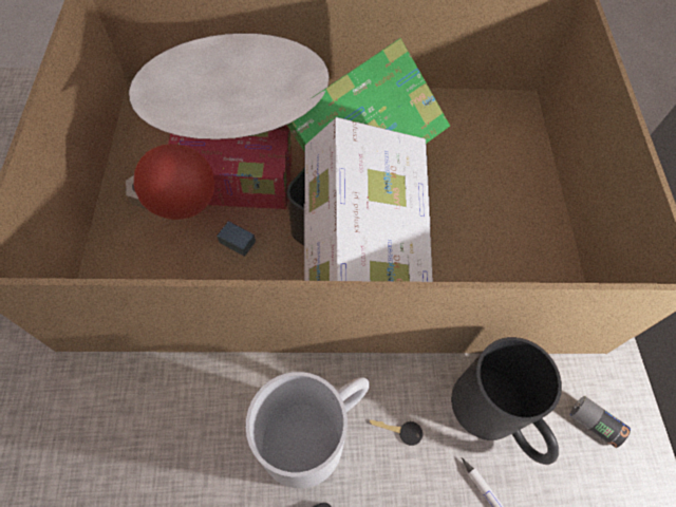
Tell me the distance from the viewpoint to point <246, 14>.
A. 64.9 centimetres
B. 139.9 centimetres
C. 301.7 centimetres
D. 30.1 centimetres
A
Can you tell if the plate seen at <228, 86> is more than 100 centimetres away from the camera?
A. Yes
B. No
B
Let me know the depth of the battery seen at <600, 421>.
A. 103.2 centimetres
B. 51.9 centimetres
B
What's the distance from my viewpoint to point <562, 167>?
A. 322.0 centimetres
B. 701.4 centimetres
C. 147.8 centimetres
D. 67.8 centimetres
D
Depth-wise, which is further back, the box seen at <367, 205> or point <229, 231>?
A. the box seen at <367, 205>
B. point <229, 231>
B
